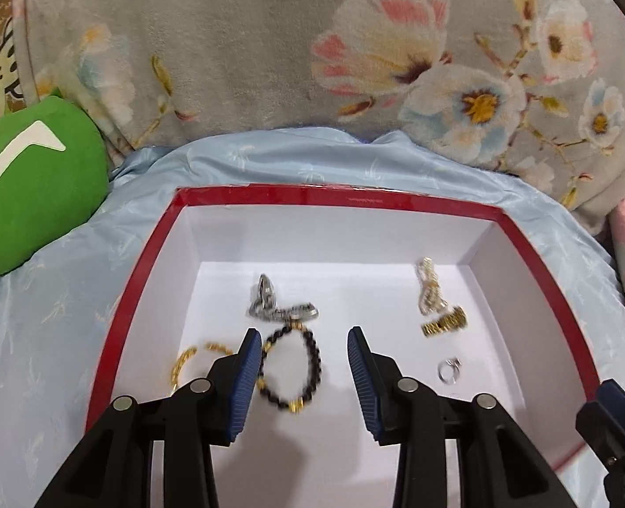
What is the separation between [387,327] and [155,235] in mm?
206

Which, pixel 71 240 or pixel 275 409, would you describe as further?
pixel 71 240

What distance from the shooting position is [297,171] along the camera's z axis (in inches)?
13.26

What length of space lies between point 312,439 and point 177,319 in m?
0.143

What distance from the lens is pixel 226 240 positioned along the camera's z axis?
0.249m

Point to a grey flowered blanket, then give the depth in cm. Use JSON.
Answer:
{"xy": [259, 66], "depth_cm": 30.0}

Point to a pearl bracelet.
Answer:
(429, 286)

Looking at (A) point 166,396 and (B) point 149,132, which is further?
(B) point 149,132

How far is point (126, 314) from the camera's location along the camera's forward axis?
127 millimetres

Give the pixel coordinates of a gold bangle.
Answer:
(182, 361)

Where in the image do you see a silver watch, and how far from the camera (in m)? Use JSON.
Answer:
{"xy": [268, 304], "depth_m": 0.229}

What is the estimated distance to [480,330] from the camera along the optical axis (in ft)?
0.768

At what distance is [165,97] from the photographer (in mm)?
320

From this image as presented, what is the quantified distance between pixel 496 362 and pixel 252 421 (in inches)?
9.08

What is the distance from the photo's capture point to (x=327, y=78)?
1.041 ft

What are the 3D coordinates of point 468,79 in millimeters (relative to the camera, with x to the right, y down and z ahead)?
(227, -253, 284)

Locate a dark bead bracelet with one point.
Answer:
(316, 365)

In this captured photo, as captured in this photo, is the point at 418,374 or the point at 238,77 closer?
the point at 418,374

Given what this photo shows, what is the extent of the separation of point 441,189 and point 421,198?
0.469ft

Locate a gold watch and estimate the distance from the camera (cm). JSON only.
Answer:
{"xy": [444, 323], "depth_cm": 22.9}

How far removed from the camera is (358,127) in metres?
0.380

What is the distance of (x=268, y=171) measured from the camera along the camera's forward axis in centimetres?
33.7

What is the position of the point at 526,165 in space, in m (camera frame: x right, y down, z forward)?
(0.424, -0.179, 0.391)
